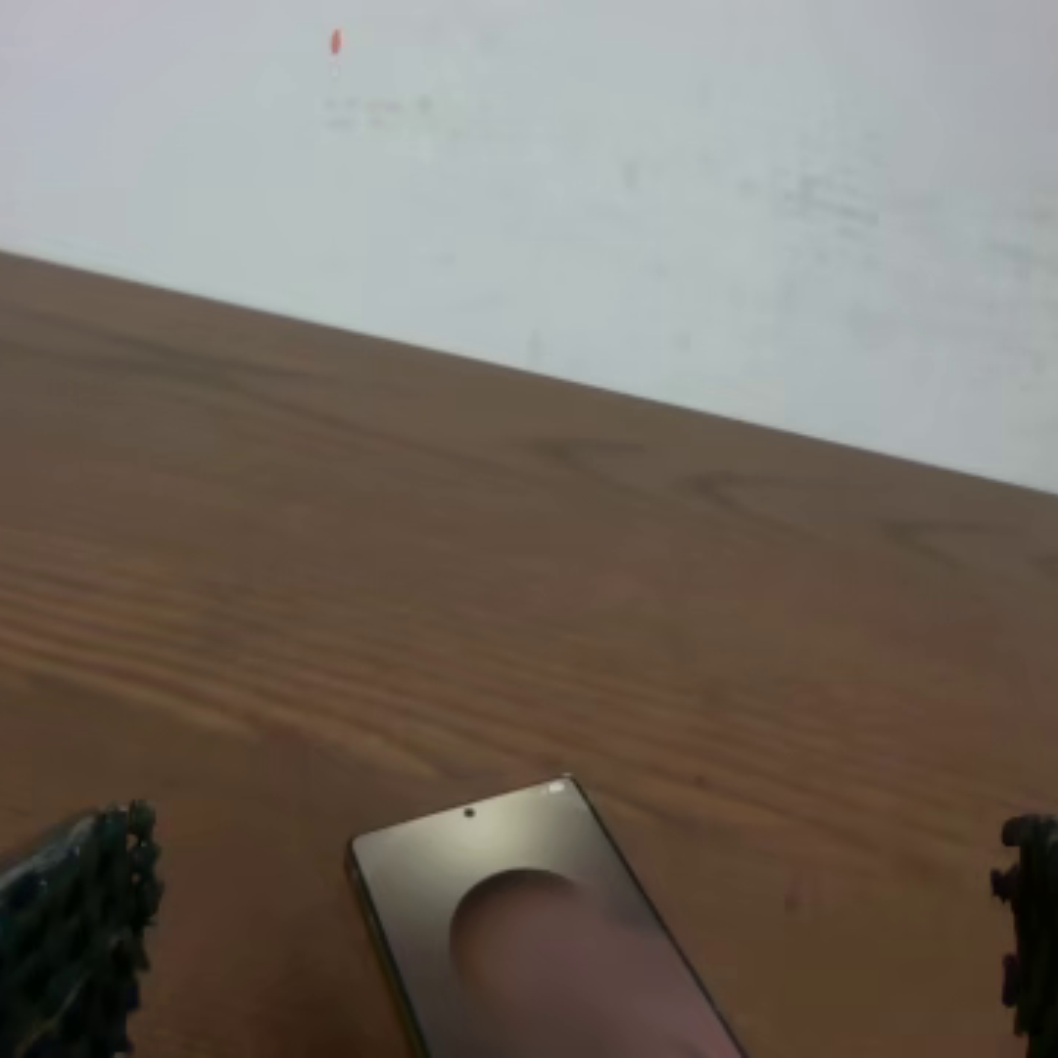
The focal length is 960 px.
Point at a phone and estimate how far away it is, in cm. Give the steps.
Pixel: (533, 965)
Endpoints: (401, 1000), (653, 909)
Span in the image = sqrt((653 - 401)^2 + (1000 - 909)^2) = 268 px
True span ≈ 7.5 cm
Distance from the camera = focal length * true span / span in the image = 960 * 7.5 / 268 = 26.9 cm
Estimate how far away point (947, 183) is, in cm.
54.5
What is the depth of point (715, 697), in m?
0.384
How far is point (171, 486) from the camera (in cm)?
42.7
